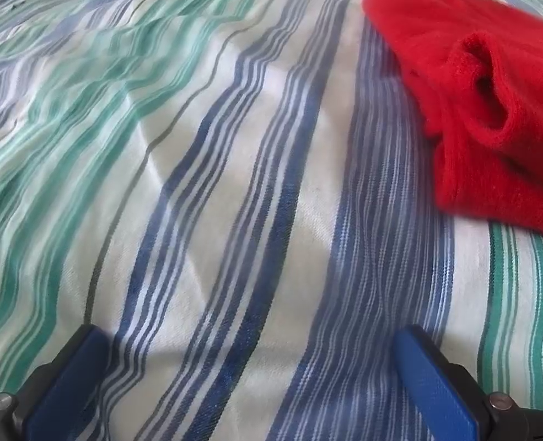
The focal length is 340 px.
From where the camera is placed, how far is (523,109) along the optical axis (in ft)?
0.279

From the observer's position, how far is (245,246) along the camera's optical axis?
102mm

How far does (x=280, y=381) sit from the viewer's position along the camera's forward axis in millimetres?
80

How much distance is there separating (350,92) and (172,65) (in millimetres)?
98

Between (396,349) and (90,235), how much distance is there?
0.342 ft

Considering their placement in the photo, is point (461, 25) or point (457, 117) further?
point (461, 25)

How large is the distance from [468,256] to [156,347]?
103mm

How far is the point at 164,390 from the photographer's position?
3.16 inches

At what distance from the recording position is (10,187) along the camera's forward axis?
119 millimetres

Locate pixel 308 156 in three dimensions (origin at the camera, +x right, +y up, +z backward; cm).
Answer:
(1.4, 2.4, -12.6)

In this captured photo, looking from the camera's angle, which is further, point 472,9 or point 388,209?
point 472,9

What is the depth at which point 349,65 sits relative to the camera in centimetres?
17.4

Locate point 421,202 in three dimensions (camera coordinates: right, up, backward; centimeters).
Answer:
(5.5, 0.7, -11.7)

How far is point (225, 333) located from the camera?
0.282 feet

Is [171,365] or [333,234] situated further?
[333,234]

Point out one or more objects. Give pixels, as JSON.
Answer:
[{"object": "red garment", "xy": [530, 115]}]

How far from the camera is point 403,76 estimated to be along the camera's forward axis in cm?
16.7

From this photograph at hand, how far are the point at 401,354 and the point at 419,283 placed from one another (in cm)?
2.3
